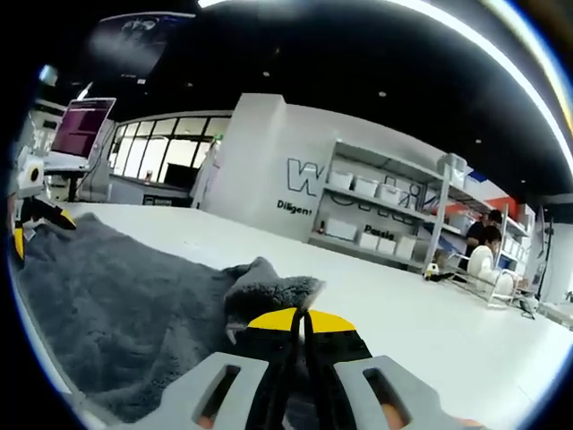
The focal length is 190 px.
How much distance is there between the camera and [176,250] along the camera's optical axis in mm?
366

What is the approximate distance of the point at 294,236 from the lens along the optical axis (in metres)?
2.740

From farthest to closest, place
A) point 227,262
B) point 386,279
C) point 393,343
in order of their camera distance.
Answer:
point 386,279, point 227,262, point 393,343

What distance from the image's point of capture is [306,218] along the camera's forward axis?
270.7 centimetres

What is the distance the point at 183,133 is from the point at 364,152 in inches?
159.51

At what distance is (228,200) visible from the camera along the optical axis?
263.2 cm

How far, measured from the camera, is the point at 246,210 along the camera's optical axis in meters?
2.630

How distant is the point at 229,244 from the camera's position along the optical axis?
22.24 inches

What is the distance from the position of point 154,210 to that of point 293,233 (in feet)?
7.087

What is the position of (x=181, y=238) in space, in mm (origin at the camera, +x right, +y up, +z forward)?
(-321, -40, 453)

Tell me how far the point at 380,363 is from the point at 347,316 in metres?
0.269

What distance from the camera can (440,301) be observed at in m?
0.470

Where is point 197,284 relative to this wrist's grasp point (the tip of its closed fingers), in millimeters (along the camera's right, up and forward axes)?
(-165, -37, 125)

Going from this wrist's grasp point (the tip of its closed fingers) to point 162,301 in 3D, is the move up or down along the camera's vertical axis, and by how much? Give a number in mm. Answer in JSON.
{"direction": "down", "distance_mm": 40}

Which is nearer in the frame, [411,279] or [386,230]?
[411,279]

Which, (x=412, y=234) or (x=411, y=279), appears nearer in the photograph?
(x=411, y=279)

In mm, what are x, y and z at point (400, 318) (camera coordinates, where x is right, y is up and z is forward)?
(217, -199, 322)

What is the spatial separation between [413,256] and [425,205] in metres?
0.834

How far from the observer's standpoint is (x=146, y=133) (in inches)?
144.98

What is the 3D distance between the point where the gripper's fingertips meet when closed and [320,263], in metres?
0.533

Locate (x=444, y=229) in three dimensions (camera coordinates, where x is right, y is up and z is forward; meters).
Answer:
(2.323, -0.086, 2.347)

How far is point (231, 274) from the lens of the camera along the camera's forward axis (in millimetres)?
304

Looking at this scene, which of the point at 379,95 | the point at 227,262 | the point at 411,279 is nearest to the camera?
the point at 227,262

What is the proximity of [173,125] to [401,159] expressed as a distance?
16.386ft

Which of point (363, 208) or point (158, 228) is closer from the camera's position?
point (158, 228)

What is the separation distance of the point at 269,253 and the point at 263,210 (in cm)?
223.4

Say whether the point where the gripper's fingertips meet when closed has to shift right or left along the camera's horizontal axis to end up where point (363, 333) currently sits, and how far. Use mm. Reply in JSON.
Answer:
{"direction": "right", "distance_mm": 91}
